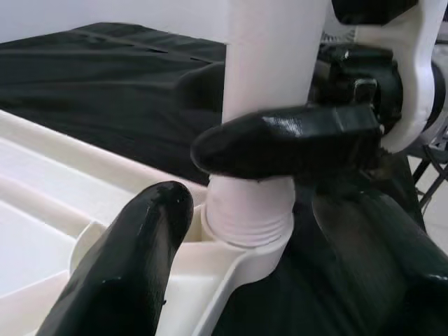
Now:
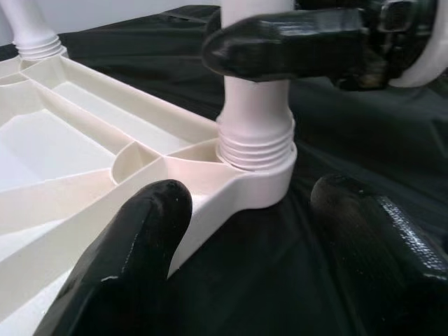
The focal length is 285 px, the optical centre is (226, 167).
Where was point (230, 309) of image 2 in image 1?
out of view
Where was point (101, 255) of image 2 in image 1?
on the gripper
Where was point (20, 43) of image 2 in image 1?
out of view
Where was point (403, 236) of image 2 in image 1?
on the gripper
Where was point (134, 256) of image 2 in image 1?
on the gripper
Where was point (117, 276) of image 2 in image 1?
on the gripper
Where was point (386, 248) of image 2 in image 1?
on the gripper
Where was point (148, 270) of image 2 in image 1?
on the gripper
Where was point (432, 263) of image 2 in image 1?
on the gripper
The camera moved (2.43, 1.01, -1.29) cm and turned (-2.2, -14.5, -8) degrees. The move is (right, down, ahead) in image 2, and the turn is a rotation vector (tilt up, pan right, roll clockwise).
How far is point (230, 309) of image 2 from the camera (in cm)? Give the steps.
Same point in image 1: out of view, so can't triangulate
Depth by eye: about 14.9 cm
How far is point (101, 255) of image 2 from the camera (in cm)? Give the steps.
Same point in image 1: it moves with the camera, so can't triangulate
Depth by eye: about 6.0 cm
